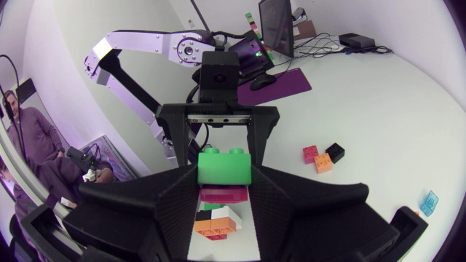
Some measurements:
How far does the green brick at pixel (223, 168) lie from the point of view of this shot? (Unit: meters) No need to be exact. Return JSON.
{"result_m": 0.10}
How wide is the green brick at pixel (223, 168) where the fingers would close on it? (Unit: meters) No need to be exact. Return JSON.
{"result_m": 0.02}
